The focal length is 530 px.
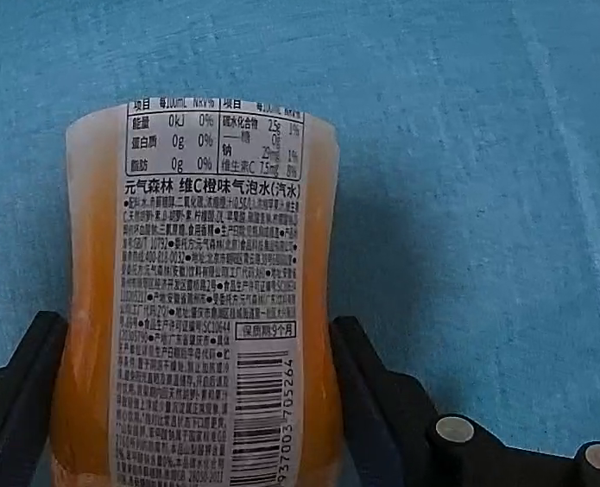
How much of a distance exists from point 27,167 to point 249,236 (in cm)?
8.6

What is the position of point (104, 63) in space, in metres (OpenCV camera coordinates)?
(-0.056, -0.053, 0.142)

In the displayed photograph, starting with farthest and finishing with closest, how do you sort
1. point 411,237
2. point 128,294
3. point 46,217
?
point 411,237
point 46,217
point 128,294

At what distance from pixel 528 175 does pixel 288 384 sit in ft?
0.393

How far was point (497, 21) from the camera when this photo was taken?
16.9 cm

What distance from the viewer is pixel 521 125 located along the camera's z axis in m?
0.166

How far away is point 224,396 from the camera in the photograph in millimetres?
81

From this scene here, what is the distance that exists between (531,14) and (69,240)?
177 millimetres

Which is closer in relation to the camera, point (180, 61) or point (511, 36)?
point (180, 61)

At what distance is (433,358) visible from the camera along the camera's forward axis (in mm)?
153

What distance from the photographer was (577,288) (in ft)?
0.543

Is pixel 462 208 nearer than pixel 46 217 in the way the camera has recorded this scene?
No

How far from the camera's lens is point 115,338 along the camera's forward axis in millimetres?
81

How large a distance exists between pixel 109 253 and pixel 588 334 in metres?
0.160

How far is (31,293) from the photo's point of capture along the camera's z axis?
132mm

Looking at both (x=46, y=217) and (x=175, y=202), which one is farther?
(x=46, y=217)

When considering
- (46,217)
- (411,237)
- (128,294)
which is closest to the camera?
(128,294)

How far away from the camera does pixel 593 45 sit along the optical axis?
0.178 meters

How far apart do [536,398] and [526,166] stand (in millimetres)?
76

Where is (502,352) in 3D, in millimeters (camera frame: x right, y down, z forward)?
(65, 35, 158)

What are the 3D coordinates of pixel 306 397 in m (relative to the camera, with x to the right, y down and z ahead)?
(0.002, 0.026, 0.087)

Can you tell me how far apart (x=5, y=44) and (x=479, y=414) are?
18.6 centimetres

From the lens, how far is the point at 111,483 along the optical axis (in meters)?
0.078
